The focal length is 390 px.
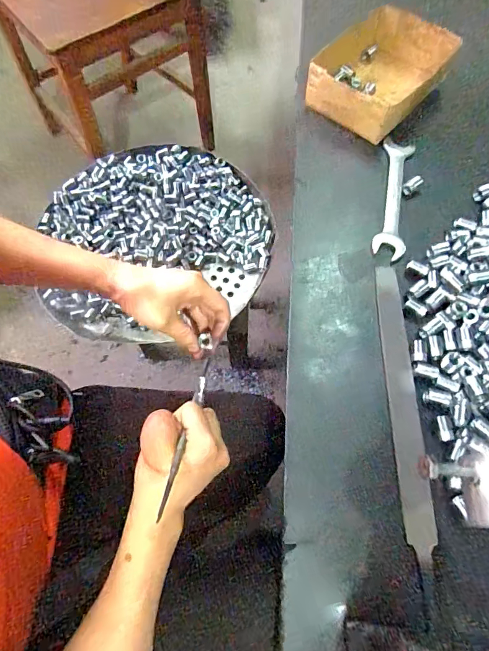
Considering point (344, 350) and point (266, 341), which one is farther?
point (266, 341)

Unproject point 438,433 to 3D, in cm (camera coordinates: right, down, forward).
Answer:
(16.3, 9.0, 33.1)

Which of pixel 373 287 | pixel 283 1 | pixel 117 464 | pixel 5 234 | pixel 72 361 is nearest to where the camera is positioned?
pixel 5 234

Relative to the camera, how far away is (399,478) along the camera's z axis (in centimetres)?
32.4

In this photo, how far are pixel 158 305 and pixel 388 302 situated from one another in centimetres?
22.3

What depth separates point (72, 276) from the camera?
362 millimetres

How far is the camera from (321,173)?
0.572 meters

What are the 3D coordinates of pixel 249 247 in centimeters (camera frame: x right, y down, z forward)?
(0.9, -12.8, 64.9)

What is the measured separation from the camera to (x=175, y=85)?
1327mm

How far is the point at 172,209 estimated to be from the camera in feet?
2.202

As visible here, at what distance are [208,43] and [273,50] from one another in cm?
26.4

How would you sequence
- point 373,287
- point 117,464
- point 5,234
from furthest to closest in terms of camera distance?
point 117,464, point 373,287, point 5,234

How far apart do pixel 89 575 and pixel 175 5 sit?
1055 mm

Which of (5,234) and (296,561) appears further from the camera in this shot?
(5,234)

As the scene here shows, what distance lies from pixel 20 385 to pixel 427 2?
96.7 cm

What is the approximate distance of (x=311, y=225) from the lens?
612 mm

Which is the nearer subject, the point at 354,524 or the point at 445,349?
the point at 354,524

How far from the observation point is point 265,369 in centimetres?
97.4

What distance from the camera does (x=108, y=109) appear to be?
1.397 meters

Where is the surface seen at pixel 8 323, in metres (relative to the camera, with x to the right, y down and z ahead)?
(-0.592, -0.004, 0.989)

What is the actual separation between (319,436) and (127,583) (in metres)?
0.194

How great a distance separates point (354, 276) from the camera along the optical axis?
1.333 feet

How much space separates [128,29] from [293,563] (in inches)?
40.94
